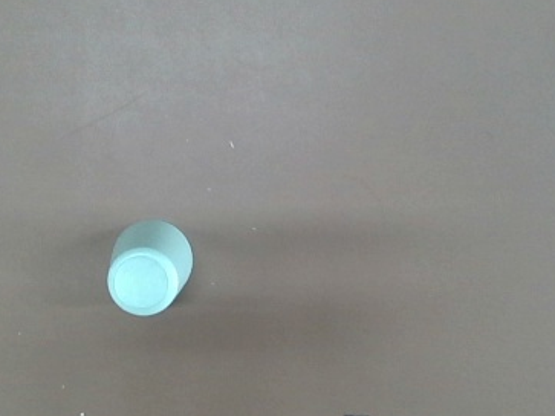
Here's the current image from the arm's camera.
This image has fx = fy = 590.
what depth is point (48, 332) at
about 54.1 cm
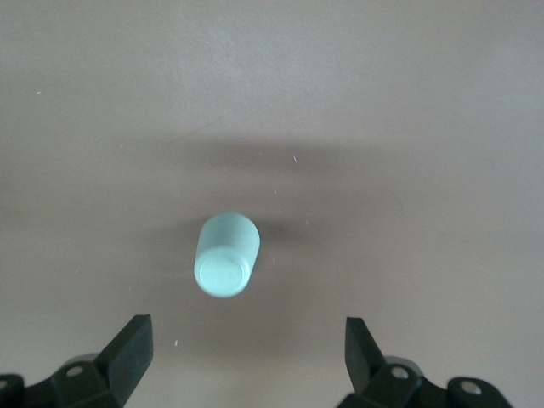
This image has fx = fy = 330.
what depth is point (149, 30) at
about 33.5 cm
